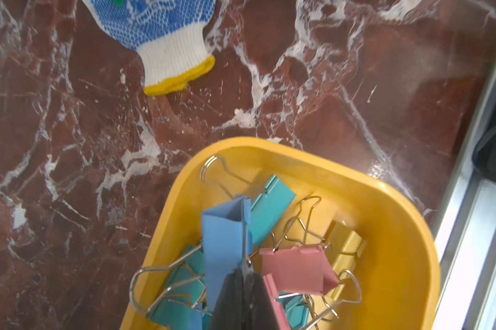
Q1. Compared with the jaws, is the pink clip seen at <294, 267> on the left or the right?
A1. right

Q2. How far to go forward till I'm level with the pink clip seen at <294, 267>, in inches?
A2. 1.6 in

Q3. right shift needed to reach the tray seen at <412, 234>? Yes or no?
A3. yes

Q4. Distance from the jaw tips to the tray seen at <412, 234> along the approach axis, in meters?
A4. 0.045 m

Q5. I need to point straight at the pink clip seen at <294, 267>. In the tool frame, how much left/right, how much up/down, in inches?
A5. right 1.3 in, then down 1.6 in

